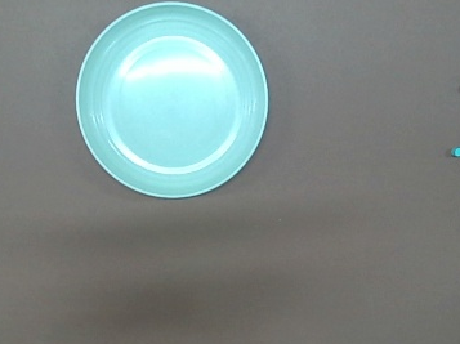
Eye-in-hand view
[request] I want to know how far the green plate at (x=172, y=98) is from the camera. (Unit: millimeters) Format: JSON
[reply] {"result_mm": 530}
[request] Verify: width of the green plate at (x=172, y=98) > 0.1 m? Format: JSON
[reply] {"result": true}
